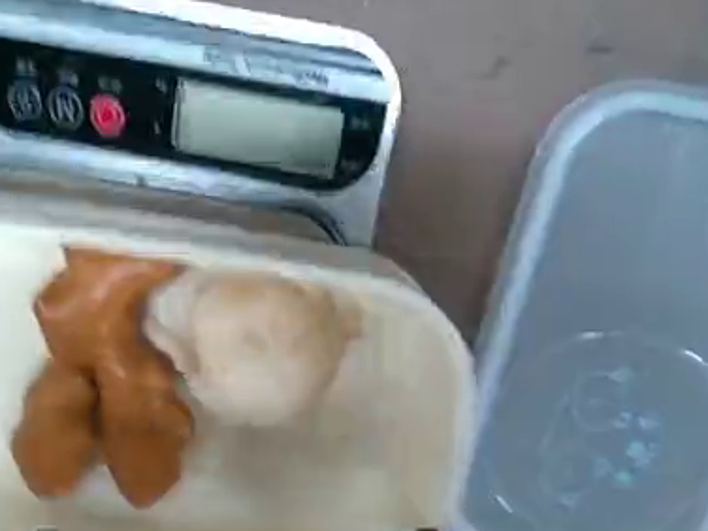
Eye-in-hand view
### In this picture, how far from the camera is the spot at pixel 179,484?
25.2 cm

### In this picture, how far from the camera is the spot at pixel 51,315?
22.3 cm

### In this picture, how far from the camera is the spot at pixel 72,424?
23.4 cm

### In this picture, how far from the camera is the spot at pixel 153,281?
22.2 cm

